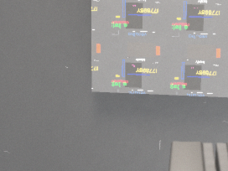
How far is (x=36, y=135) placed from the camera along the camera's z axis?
1.335ft

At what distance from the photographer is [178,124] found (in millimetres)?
377

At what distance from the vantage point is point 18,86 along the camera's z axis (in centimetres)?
39.8

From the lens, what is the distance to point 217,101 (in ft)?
1.197

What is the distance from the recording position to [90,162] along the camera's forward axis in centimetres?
40.3

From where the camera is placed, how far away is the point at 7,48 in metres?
0.391

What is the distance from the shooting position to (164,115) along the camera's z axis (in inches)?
14.87
